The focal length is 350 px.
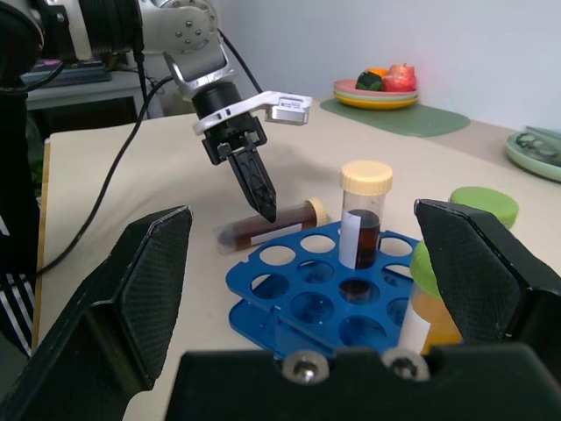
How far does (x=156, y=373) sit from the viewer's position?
7.2 cm

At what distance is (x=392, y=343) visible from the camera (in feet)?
0.653

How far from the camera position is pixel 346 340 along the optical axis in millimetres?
205

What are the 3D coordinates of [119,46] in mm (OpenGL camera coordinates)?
(-132, 138, -284)

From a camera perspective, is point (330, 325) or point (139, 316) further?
point (330, 325)

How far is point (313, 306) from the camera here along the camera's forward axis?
0.229 meters

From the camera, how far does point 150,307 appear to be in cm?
7.1

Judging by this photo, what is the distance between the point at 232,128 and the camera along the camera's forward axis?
327 mm

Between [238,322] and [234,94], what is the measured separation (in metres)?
0.212

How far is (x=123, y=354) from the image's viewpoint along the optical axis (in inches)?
2.56

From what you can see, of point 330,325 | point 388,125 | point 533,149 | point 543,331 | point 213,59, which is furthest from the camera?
point 388,125

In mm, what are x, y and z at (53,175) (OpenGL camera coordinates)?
(-327, 53, -496)

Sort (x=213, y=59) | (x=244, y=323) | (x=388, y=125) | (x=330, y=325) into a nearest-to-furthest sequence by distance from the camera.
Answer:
(x=330, y=325)
(x=244, y=323)
(x=213, y=59)
(x=388, y=125)

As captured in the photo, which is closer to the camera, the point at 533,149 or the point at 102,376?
the point at 102,376

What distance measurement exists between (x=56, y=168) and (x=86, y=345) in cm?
55.9

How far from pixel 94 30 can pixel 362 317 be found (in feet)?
0.954

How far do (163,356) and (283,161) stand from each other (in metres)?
0.471

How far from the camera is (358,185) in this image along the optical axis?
0.222 m

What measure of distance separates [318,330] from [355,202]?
0.084m

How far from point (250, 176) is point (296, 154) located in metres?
0.243

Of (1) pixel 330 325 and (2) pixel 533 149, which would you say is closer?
(1) pixel 330 325

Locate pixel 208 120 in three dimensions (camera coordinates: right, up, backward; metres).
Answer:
(-0.066, 0.085, -0.321)

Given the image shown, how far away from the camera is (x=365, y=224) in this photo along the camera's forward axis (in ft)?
0.767
